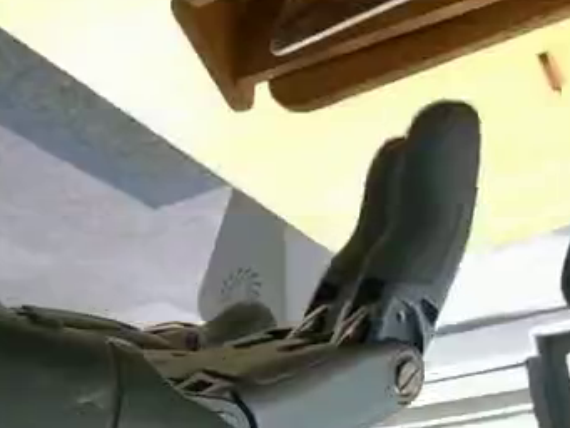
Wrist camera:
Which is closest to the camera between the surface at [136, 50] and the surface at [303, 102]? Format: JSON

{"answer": "surface at [303, 102]"}

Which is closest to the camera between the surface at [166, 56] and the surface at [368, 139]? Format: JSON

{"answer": "surface at [166, 56]"}

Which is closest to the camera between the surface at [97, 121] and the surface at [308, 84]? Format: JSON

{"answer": "surface at [308, 84]"}

